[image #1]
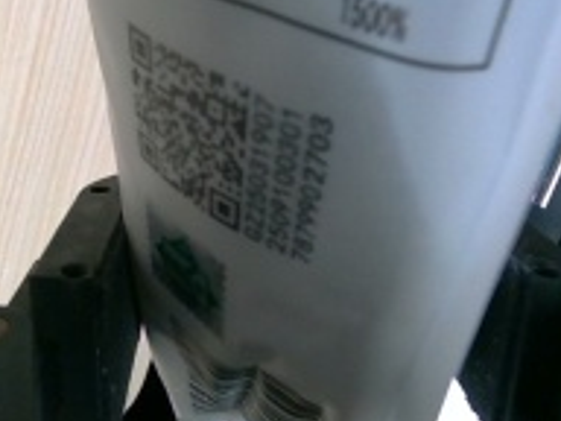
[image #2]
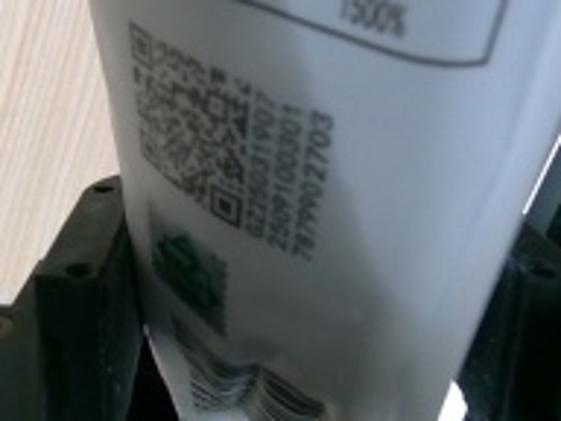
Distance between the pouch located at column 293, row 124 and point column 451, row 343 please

3 cm.

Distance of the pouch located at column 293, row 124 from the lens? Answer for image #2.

6 cm.

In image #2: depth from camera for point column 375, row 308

7 cm.

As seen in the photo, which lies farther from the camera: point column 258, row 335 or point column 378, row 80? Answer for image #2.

Point column 258, row 335.

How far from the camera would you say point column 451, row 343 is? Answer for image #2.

7 cm.

